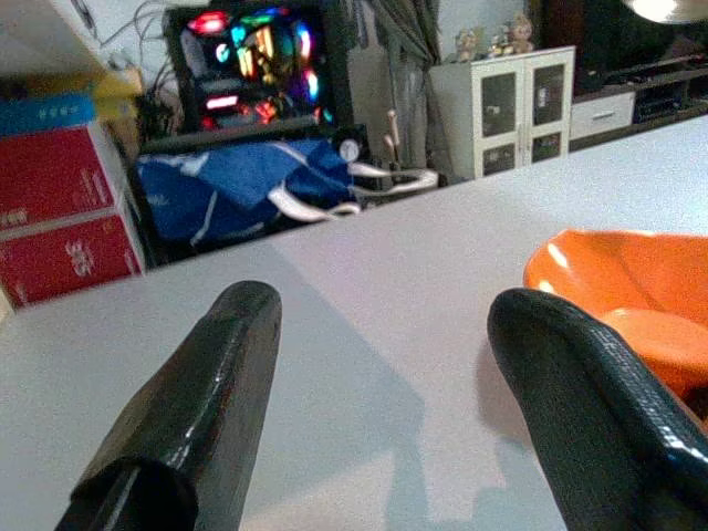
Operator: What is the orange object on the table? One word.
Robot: Bowl
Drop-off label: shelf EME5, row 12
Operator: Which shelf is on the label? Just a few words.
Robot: Shelf EME5
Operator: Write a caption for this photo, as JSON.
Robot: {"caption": "A gripper's dark fingers reach over a pale tabletop in a cluttered room"}
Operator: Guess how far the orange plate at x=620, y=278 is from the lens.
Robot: 37.9cm
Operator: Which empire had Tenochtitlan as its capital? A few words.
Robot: The Aztec Empire
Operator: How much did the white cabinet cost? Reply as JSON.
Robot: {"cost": null, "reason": "The photo can't show what the cabinet cost."}
